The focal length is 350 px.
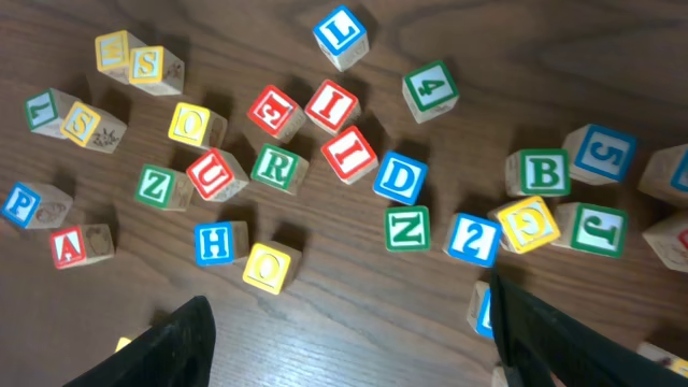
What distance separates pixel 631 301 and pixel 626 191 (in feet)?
0.250

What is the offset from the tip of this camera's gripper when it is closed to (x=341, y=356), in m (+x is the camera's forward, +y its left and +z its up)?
(0.173, -0.001, -0.092)

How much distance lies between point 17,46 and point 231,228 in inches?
11.90

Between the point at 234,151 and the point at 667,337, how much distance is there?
1.123ft

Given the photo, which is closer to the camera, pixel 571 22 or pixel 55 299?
pixel 571 22

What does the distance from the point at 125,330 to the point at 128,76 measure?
220 millimetres

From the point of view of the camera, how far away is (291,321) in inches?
10.85

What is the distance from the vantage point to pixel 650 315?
0.776 ft

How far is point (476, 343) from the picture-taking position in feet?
0.829

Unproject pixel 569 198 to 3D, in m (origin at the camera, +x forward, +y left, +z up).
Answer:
(0.250, -0.165, -0.005)

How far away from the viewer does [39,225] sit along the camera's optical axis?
295 mm

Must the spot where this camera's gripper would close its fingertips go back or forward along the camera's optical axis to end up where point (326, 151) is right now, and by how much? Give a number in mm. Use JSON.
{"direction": "forward", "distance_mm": 156}

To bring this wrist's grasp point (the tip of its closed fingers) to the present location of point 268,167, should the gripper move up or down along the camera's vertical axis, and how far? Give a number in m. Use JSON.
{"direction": "up", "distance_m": 0.053}

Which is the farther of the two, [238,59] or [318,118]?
[238,59]

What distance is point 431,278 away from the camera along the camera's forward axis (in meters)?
0.261

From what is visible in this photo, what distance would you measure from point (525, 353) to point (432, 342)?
0.636ft

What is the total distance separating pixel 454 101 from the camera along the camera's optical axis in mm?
250

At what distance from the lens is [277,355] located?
10.84 inches

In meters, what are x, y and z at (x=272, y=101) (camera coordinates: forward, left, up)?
(0.260, 0.051, 0.067)

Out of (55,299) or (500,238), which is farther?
(55,299)

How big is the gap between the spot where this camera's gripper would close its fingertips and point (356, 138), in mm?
170

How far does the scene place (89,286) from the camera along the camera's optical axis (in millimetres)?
307

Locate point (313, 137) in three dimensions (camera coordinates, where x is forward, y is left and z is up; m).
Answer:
(0.284, 0.022, 0.045)

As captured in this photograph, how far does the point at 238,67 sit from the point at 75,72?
16.4 cm

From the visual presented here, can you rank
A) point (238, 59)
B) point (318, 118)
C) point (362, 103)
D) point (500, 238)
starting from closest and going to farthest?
point (500, 238)
point (318, 118)
point (362, 103)
point (238, 59)

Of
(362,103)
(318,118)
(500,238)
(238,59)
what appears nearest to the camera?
(500,238)

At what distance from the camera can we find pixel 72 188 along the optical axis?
317 millimetres
